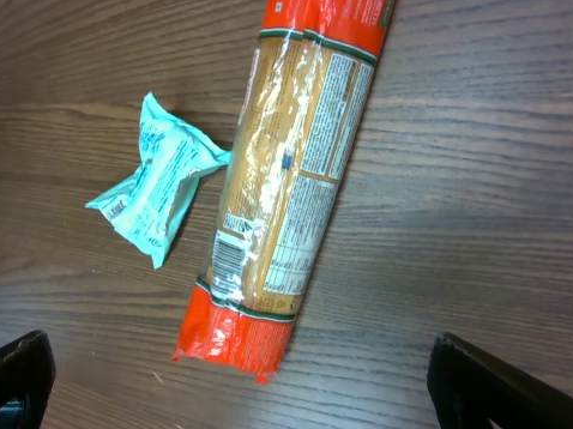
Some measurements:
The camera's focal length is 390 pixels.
Question: If the white barcode label at <230, 253> started tipping sideways toward the green packet at <144, 205>, which side of the white barcode label at <230, 253>, left or right as the camera sees it, would need a brace?
Answer: left

Question: If the green packet at <144, 205> and the white barcode label at <230, 253> swapped places, which way would the green packet at <144, 205> have to move across the image, right or left?
Answer: right

